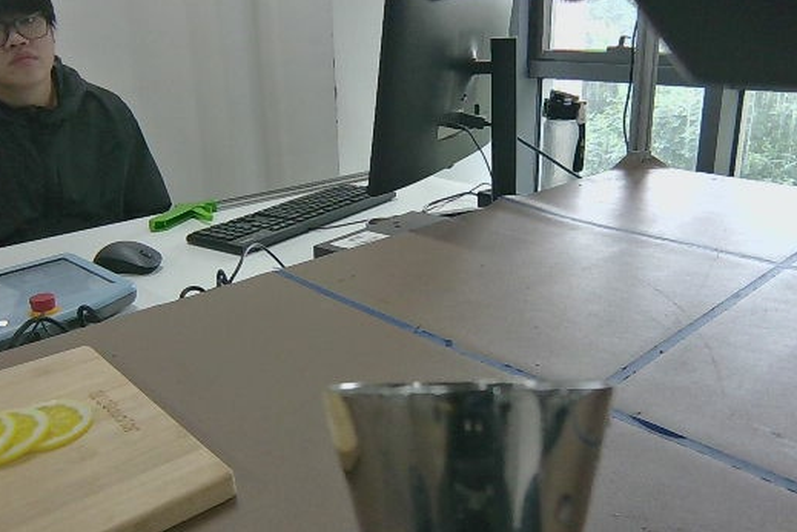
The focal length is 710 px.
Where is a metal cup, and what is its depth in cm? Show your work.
Location: (470, 475)
Edges: (353, 502), (587, 502)
Size in the image = 587 - 353 = 234 px
Physical size ≈ 4.4 cm
Depth = focal length * physical size / size in the image = 710 * 4.4 / 234 = 13.4 cm
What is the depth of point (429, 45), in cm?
98.5
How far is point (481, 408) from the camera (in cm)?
12.6
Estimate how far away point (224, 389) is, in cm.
54.8
